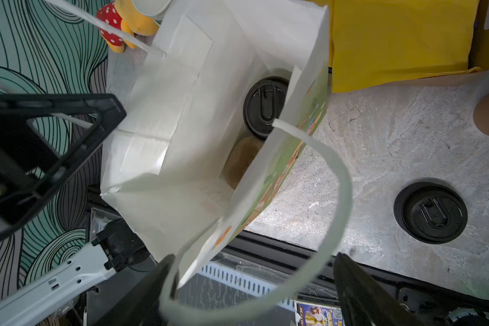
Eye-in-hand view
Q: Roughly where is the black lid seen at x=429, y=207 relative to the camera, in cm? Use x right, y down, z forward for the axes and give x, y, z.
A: (27.0, 7.1, 28.7)
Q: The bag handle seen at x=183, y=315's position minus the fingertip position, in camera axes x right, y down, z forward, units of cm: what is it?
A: (-2.7, 0.6, -2.3)
